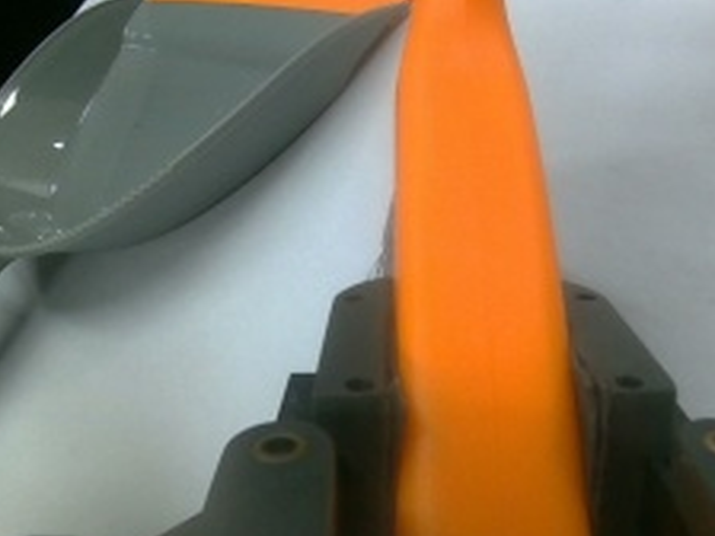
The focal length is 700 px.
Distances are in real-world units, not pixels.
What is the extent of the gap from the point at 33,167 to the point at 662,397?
291 millimetres

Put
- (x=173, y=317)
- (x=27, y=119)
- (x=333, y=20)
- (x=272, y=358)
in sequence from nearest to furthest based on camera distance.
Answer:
(x=272, y=358) < (x=173, y=317) < (x=333, y=20) < (x=27, y=119)

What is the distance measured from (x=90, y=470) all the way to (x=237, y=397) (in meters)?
0.056

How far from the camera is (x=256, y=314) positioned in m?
0.201

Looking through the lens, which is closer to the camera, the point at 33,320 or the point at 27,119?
the point at 33,320

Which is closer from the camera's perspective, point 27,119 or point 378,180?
point 378,180

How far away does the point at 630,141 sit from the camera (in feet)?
0.520

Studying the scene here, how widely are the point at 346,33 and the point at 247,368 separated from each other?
0.352 ft

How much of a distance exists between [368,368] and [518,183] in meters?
0.032

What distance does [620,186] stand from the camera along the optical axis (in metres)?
0.154

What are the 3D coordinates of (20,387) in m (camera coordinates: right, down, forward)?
(-0.118, 0.043, 0.250)

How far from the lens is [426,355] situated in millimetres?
82

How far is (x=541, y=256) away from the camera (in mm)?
86

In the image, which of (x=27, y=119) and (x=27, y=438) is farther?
(x=27, y=119)

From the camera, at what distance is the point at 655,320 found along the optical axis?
13.4cm

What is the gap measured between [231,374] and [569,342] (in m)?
0.127

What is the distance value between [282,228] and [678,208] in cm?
11.5

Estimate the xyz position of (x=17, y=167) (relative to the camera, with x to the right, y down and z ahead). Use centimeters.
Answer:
(-14.1, -4.1, 29.9)

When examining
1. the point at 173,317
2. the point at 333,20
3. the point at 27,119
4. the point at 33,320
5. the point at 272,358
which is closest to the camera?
the point at 272,358

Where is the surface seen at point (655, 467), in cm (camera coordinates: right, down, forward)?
(3.2, 2.1, 7.1)

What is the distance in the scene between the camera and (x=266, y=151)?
0.747ft

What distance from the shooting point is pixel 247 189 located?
0.234 metres

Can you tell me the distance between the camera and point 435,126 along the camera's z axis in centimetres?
9.3
